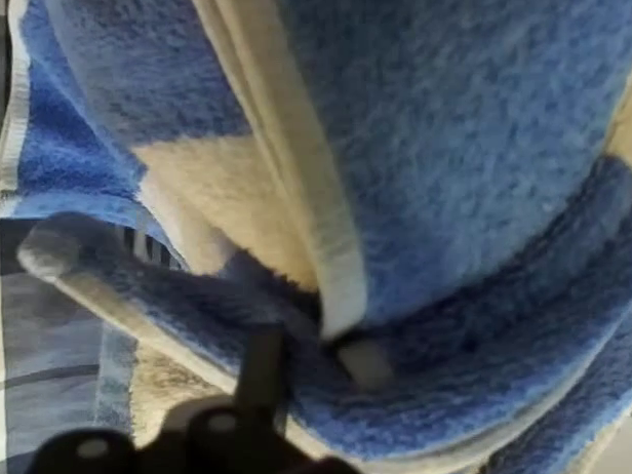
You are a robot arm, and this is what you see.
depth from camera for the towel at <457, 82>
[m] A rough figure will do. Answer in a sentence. The towel at <457, 82> appears at a camera distance of 0.11 m.
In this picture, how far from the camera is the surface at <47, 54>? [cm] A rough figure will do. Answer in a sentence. The z-distance from the camera to the surface at <47, 54> is 29 cm.
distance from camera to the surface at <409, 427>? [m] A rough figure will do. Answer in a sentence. The distance from the camera to the surface at <409, 427> is 0.14 m.
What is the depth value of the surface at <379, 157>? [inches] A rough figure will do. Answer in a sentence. Measured from the camera, the surface at <379, 157> is 4 in away.
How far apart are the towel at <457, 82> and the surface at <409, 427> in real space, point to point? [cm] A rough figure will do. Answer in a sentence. The vector from the towel at <457, 82> to the surface at <409, 427> has a length of 7 cm.
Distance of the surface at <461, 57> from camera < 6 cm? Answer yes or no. no
